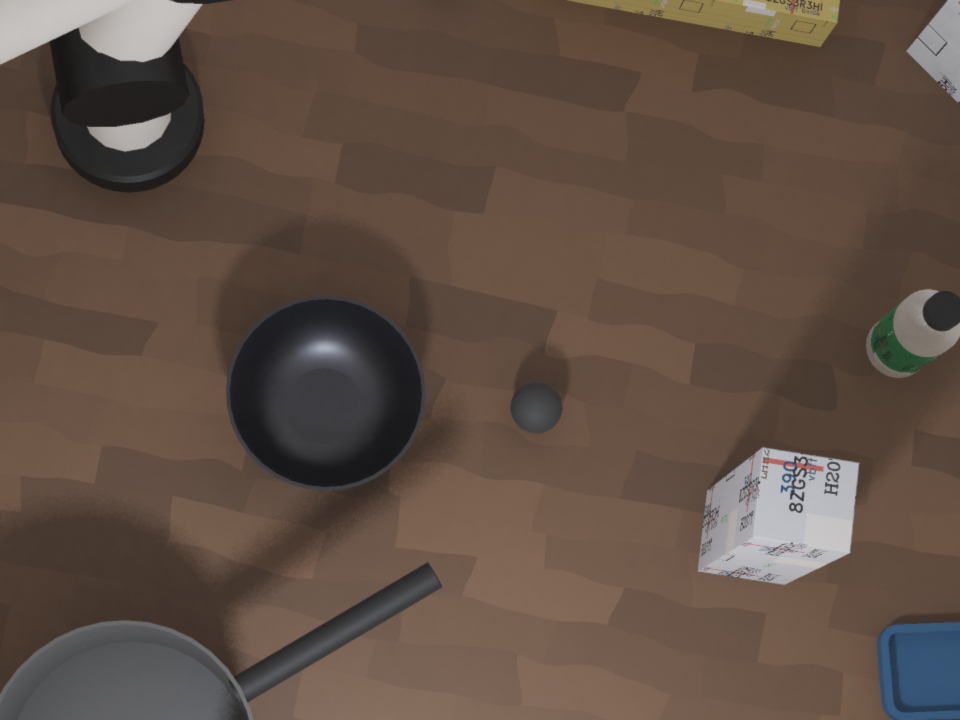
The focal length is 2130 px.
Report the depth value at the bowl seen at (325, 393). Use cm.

175 cm

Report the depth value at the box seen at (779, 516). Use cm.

156 cm

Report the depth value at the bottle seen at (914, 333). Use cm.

170 cm

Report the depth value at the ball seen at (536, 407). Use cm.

172 cm

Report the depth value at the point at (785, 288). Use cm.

181 cm

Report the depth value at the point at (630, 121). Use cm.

183 cm

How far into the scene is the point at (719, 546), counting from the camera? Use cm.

167 cm

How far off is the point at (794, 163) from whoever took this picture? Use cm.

184 cm

